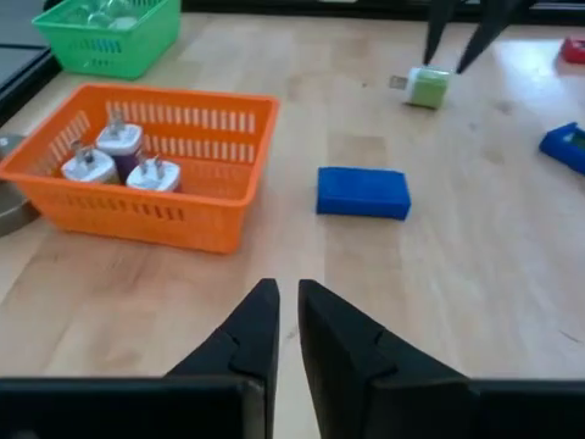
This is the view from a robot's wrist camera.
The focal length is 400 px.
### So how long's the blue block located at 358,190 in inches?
2.4

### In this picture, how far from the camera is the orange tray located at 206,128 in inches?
11.6

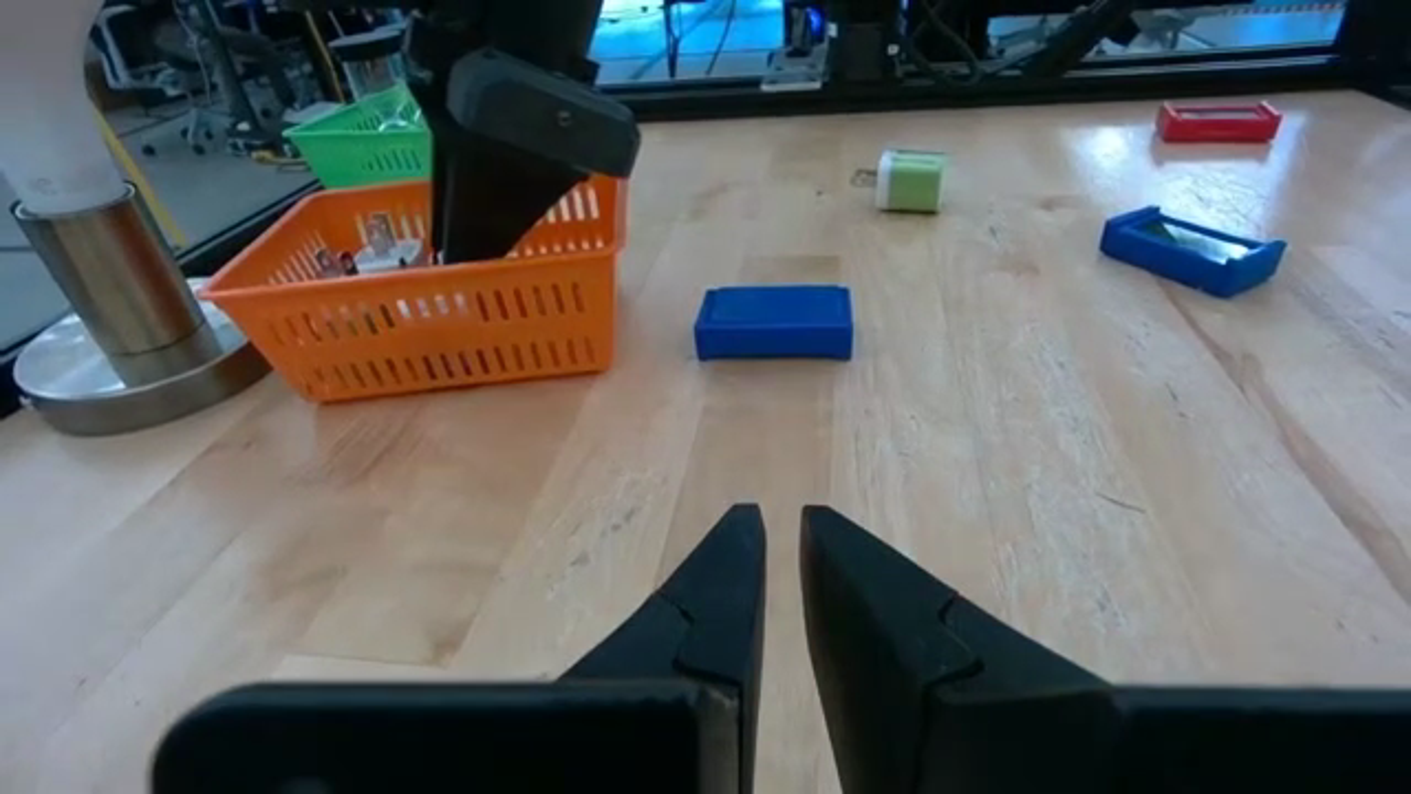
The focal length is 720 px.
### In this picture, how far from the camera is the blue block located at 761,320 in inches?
11.0

